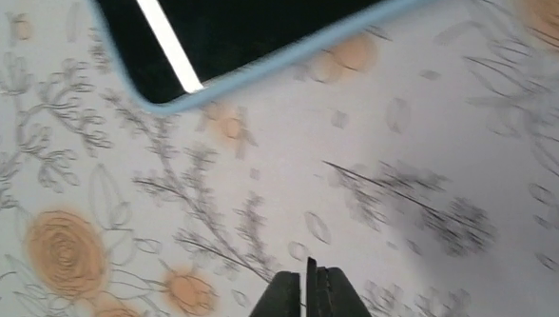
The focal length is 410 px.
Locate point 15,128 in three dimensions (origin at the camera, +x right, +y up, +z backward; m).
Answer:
(-0.103, 0.012, -0.166)

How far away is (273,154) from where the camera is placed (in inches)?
5.35

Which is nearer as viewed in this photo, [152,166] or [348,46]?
[348,46]

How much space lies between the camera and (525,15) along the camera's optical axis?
0.105 m

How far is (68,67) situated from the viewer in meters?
0.152

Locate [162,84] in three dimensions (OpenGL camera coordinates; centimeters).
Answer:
(-3.6, 2.3, -12.7)

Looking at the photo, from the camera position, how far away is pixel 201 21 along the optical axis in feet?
0.395

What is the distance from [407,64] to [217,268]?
0.097m

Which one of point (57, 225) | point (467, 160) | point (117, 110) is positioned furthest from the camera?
point (57, 225)

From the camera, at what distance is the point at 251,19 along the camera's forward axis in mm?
116

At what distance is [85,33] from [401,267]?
0.136m

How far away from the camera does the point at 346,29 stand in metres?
0.110

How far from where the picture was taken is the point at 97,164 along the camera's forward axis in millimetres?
158

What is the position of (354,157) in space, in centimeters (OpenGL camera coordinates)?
(2.4, 0.0, -12.8)

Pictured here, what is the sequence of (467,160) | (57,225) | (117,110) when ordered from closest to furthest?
(467,160), (117,110), (57,225)

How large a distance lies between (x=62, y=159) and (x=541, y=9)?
170 mm

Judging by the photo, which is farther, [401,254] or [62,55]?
[62,55]

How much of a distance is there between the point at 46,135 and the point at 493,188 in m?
0.161

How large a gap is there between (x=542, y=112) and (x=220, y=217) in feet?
0.352

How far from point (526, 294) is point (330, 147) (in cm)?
7.6

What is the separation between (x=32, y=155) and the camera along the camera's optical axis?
166mm

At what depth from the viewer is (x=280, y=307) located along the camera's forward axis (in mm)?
74

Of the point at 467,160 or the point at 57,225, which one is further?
the point at 57,225
